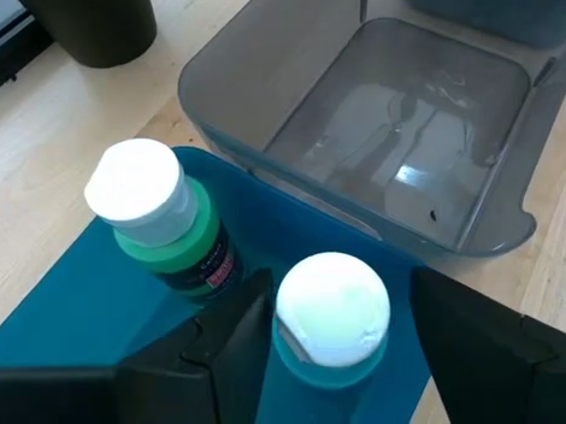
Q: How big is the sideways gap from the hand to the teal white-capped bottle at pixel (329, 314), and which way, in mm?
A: Probably 4 mm left.
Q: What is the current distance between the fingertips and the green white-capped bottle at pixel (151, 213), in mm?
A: 54 mm from the fingertips.
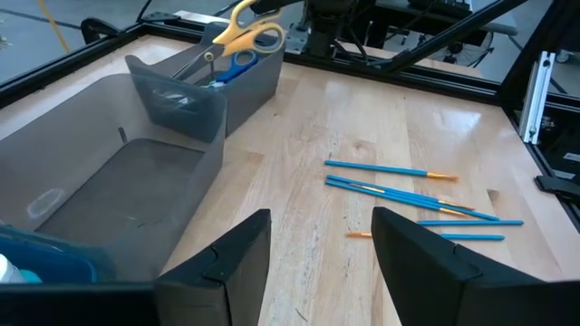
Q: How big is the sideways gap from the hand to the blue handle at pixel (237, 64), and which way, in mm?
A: Probably 91 mm left.
